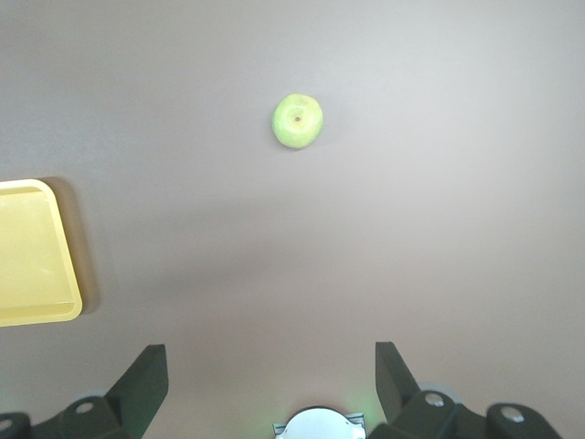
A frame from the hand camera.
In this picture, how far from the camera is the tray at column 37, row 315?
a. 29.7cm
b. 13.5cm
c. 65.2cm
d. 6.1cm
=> c. 65.2cm
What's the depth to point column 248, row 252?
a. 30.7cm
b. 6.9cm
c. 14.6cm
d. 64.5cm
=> d. 64.5cm
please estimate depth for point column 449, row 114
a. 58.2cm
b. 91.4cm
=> a. 58.2cm
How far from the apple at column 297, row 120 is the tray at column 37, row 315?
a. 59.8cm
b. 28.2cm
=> a. 59.8cm
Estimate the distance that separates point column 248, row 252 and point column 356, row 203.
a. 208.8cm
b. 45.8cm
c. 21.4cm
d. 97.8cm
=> c. 21.4cm
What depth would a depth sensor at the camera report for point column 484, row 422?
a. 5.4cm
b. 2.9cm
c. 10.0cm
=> c. 10.0cm
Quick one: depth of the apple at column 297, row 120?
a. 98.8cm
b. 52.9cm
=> b. 52.9cm
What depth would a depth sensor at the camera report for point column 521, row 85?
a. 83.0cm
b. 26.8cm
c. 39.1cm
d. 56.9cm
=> d. 56.9cm
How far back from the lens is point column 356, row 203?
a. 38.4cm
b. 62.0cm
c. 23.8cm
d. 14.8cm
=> b. 62.0cm
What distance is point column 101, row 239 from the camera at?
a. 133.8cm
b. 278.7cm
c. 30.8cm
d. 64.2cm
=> d. 64.2cm
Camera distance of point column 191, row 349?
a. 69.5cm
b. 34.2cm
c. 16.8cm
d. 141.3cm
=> a. 69.5cm
